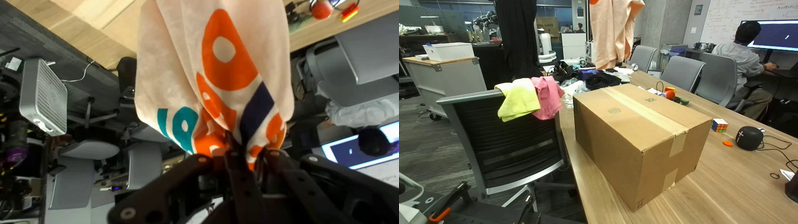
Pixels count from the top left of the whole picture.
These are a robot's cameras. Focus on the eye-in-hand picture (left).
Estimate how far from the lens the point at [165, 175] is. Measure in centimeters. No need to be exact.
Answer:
11 cm.
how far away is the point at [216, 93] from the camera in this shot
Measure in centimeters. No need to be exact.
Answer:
15 cm.
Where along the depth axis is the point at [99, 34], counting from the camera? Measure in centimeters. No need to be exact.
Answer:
90 cm.
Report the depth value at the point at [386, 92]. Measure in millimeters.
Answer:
1591 mm.
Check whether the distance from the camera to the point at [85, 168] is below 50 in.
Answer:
No.
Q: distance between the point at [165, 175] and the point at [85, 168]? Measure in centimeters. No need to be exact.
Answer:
286 cm.
